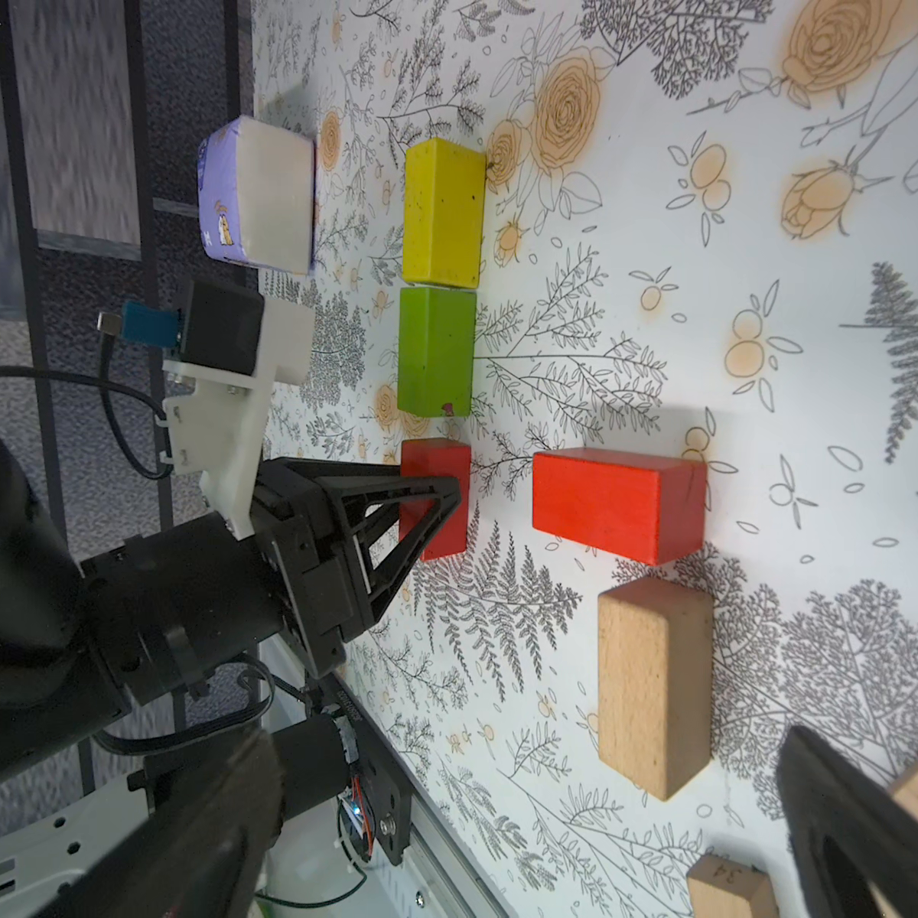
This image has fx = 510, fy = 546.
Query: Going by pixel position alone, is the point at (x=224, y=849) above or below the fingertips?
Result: Below.
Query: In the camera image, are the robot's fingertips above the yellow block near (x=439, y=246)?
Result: No.
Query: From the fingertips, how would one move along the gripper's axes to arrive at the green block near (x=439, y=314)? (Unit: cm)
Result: Left by 4.3 centimeters, up by 3.5 centimeters, forward by 19.9 centimeters.
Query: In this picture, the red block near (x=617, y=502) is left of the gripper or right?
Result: Right.
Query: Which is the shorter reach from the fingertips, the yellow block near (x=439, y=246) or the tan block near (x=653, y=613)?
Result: The tan block.
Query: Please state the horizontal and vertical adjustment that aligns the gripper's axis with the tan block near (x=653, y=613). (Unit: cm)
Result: Right by 4.2 centimeters, down by 2.7 centimeters.
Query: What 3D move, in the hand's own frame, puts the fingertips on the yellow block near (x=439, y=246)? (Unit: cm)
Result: Left by 4.2 centimeters, up by 6.4 centimeters, forward by 20.4 centimeters.
